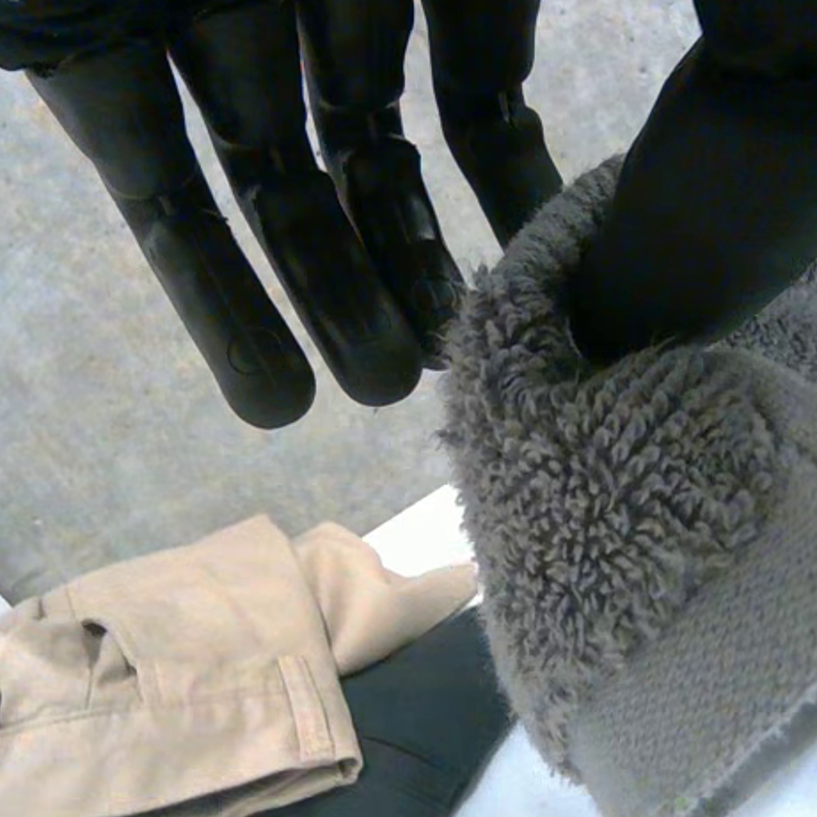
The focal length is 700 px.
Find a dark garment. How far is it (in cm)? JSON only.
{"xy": [395, 737], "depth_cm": 31.4}
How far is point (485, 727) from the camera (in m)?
0.328
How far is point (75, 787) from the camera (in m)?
0.249
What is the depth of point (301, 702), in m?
0.301
